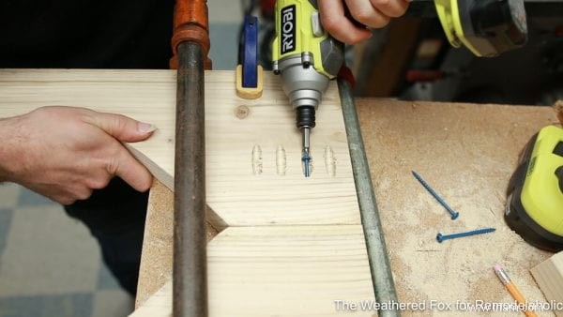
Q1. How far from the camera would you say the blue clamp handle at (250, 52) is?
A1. I'd say 767 mm.

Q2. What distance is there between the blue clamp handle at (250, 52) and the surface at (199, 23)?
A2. Around 63 mm.

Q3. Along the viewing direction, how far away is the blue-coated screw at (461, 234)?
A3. Estimated at 737 mm.

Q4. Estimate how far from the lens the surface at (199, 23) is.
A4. It's roughly 754 mm from the lens.

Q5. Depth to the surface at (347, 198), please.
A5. Maybe 708 mm.

